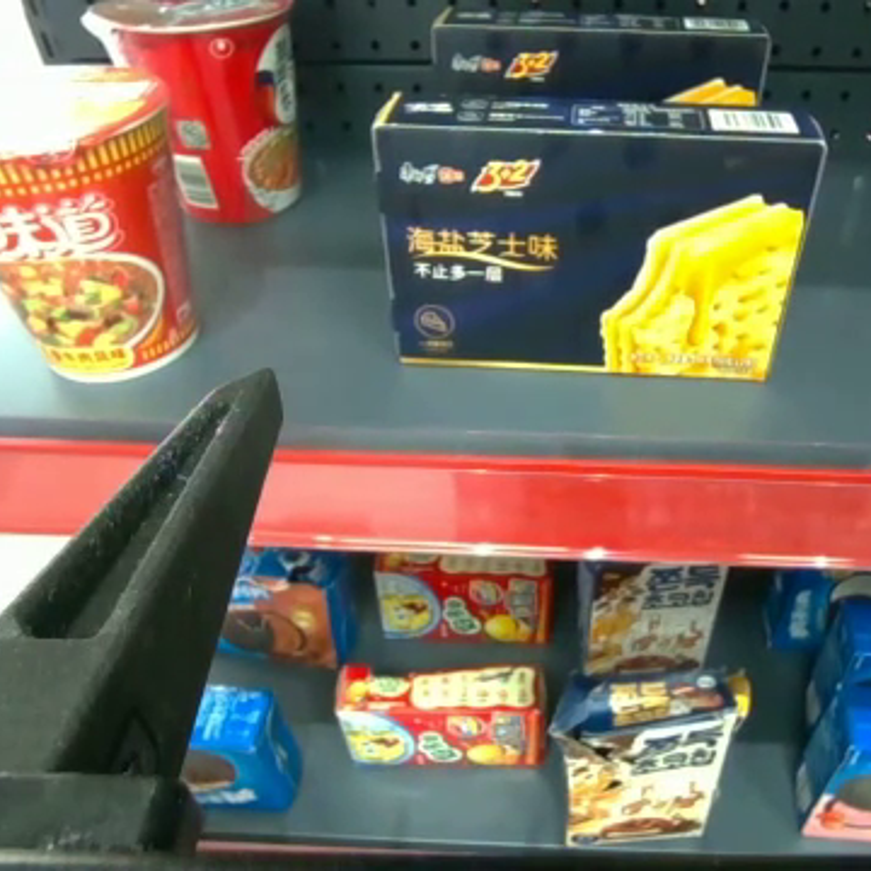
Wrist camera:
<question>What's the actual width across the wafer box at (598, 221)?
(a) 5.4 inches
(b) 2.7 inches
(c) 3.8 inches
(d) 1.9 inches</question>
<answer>c</answer>
